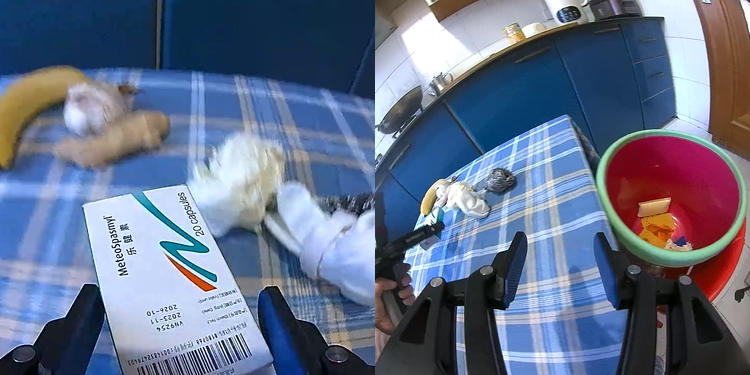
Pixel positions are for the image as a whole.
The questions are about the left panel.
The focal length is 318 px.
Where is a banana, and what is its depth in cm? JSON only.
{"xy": [21, 109], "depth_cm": 25.0}
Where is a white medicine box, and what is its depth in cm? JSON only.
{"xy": [173, 290], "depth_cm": 11.1}
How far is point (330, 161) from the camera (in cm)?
25.6
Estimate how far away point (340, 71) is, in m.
0.60
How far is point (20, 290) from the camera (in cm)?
16.9
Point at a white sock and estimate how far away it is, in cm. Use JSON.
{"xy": [340, 248], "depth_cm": 15.1}
